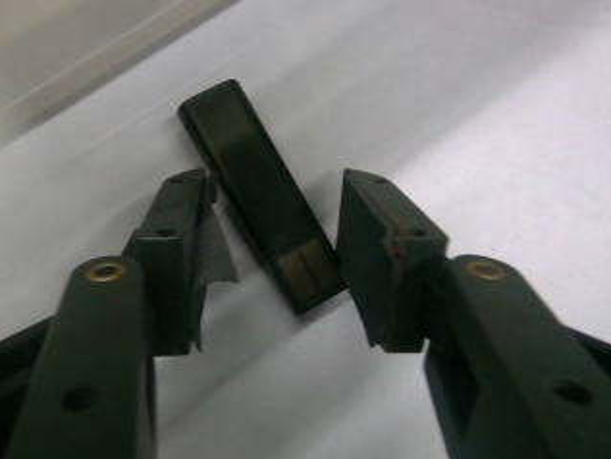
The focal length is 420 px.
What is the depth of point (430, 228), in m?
0.071
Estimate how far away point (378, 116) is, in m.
0.116
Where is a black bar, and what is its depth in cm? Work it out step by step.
Position in the image: (263, 193)
Edges: (203, 91), (323, 302)
Apparent size = sqrt((323 - 203)^2 + (302 - 91)^2) = 243 px
Real size: about 6.1 cm
Depth = focal length * real size / apparent size = 420 * 6.1 / 243 = 10.5 cm
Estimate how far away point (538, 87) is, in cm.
11.9
